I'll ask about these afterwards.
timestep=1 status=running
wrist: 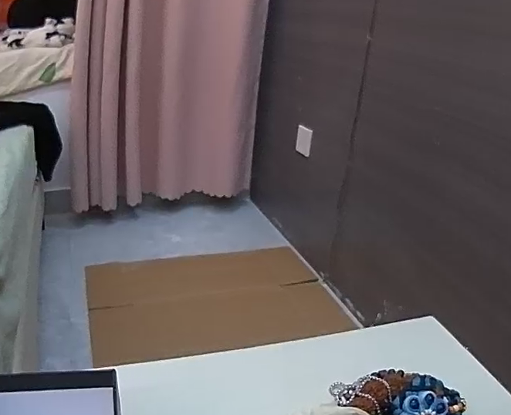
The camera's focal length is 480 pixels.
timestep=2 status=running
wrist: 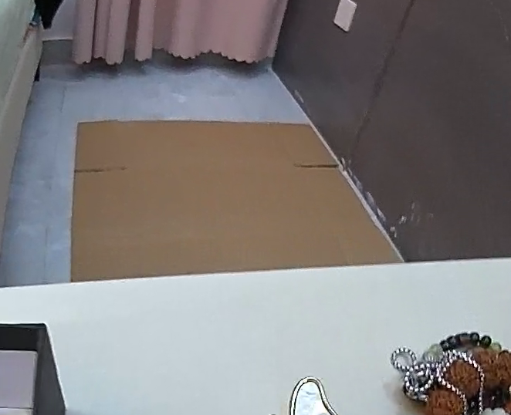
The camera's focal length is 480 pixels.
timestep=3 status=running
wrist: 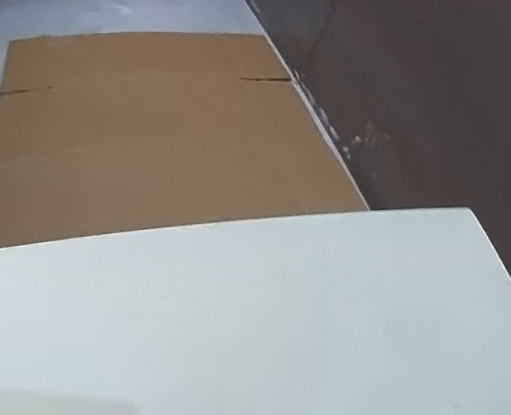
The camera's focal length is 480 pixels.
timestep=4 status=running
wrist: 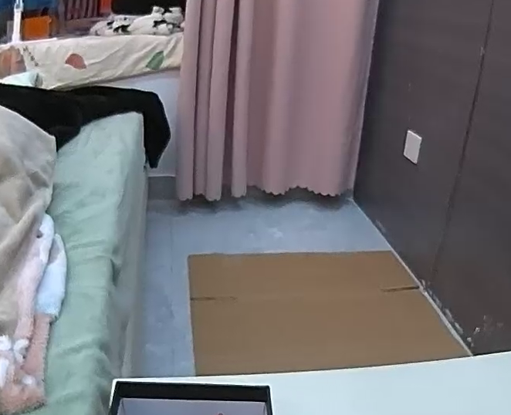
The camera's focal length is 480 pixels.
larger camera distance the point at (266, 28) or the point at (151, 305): The point at (266, 28)
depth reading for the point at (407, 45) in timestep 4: 1.5 metres
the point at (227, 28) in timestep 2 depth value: 1.6 metres
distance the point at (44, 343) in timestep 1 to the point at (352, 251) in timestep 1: 0.8 metres
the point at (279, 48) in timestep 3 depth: 1.2 metres
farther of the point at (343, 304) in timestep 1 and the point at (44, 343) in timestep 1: The point at (343, 304) in timestep 1
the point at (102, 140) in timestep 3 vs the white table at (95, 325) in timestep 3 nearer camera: The white table at (95, 325) in timestep 3
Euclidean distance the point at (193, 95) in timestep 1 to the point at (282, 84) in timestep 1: 0.3 metres
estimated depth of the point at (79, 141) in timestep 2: 1.2 metres
